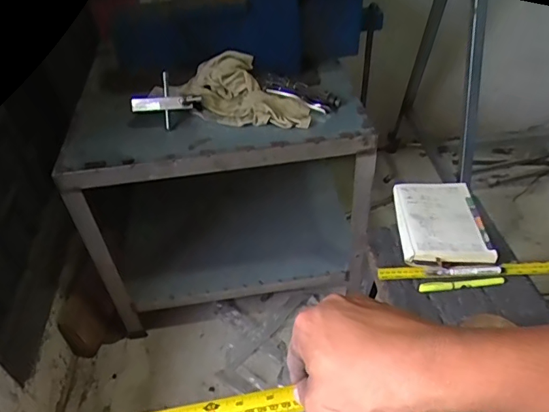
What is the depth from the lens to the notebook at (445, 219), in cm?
88.5
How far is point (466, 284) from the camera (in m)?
0.779
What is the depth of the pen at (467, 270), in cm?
80.3
